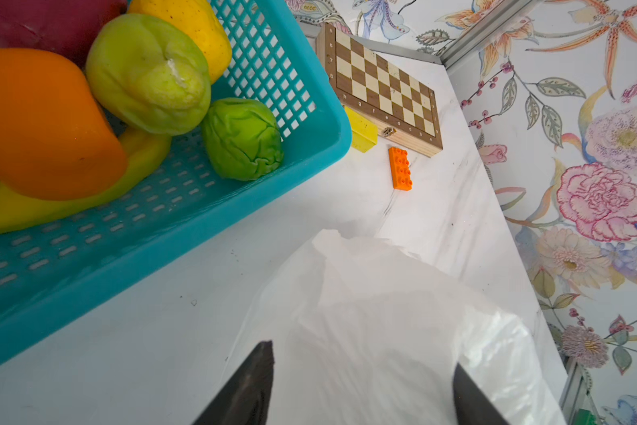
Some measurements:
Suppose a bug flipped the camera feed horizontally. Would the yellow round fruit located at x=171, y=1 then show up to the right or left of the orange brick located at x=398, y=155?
right
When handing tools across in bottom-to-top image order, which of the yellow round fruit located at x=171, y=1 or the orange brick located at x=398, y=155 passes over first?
the orange brick
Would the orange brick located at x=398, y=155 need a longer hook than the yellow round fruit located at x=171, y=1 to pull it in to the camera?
yes
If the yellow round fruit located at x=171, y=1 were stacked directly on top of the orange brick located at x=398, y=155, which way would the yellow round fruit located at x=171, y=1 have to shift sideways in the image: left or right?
right
